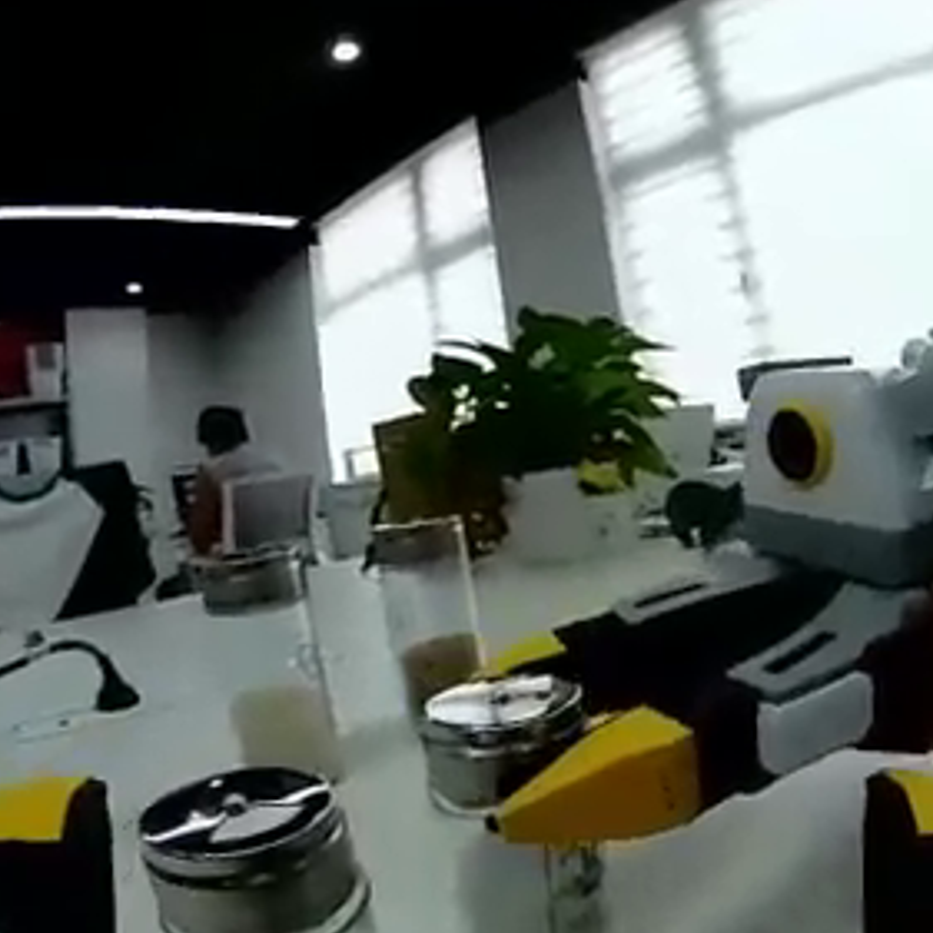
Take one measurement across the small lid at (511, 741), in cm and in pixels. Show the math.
Physical span ≈ 3.7 cm
Edge pixels: (427, 751), (579, 733)
Span in pixels = √((579 - 427)² + (751 - 733)²) = 153 px
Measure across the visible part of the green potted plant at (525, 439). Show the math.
Physical span ≈ 34.0 cm
Edge pixels: (466, 499), (633, 332)
Span in pixels = √((633 - 466)² + (499 - 332)²) = 236 px
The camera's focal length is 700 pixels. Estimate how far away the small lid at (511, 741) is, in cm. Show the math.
Distance from the camera = focal length × physical span / span in pixels = 700 × 3.7 / 153 = 16.9 cm
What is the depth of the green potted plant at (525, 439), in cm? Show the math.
Distance from the camera = focal length × physical span / span in pixels = 700 × 34.0 / 236 = 100.8 cm
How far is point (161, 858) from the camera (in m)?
0.106
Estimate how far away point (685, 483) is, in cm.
92.0
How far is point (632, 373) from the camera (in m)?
0.945
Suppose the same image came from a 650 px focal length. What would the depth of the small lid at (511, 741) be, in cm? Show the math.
Distance from the camera = focal length × physical span / span in pixels = 650 × 3.7 / 153 = 15.7 cm
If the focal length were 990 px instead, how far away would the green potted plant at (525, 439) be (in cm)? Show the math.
Distance from the camera = focal length × physical span / span in pixels = 990 × 34.0 / 236 = 142.6 cm
